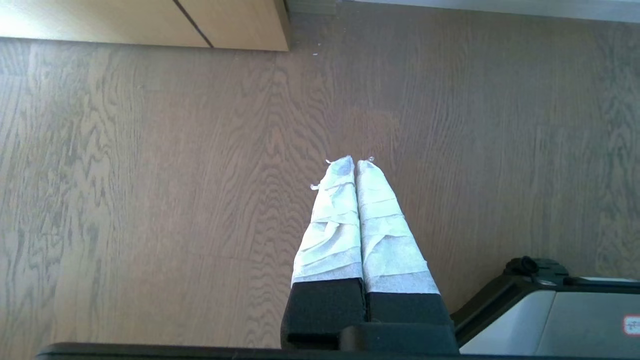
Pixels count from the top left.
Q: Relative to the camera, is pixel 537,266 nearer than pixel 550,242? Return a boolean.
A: true
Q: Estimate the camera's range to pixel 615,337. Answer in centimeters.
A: About 39.0 centimeters.
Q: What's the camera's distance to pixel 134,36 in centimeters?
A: 66.6 centimeters or so.
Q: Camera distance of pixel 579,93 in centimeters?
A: Approximately 67.1 centimeters.
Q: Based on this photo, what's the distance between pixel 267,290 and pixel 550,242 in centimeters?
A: Approximately 57.9 centimeters.
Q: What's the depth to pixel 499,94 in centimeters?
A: Looks like 67.7 centimeters.
